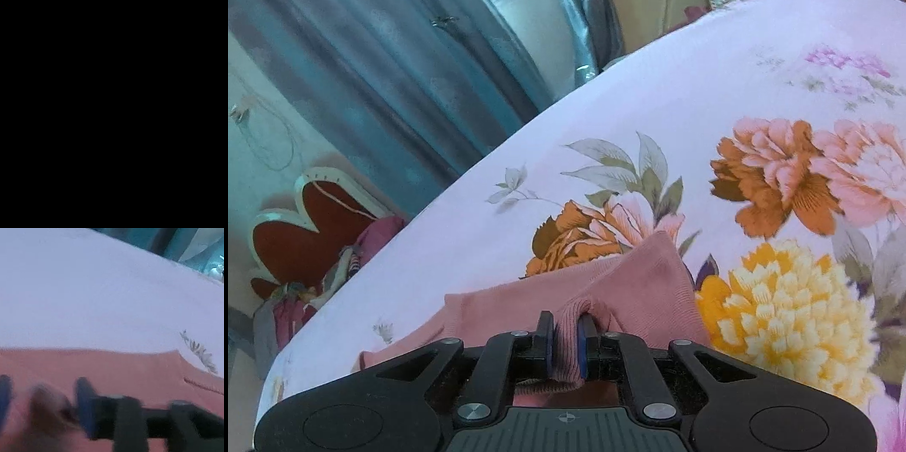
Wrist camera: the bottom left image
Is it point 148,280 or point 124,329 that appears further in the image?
point 148,280

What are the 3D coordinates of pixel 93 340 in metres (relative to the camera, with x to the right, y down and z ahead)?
(-0.016, 0.001, 0.271)

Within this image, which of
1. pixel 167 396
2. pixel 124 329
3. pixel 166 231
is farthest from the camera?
pixel 166 231

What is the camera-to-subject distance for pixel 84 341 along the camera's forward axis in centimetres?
26.5

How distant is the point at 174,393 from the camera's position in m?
0.267

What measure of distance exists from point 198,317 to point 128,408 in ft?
0.970

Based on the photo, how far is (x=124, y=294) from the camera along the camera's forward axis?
339 mm

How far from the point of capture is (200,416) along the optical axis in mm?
97

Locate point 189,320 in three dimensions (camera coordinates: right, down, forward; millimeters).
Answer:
(97, -22, 360)

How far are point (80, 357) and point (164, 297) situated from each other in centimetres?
17.0

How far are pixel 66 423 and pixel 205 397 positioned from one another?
0.516 ft

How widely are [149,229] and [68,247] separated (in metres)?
0.924

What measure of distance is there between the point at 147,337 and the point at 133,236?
102.9cm

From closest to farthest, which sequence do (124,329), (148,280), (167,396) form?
(167,396) < (124,329) < (148,280)

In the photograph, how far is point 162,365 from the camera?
0.283 m

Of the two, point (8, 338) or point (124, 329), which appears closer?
point (8, 338)

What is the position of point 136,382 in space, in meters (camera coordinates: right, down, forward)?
(0.022, 0.036, 0.257)

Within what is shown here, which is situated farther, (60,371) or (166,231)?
(166,231)

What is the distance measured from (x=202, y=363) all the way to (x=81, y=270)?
0.173 metres

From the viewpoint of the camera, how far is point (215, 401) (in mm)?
283

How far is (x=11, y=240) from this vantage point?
1.045ft

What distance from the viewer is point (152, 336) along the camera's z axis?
1.021 ft

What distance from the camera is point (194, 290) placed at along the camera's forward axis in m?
0.417
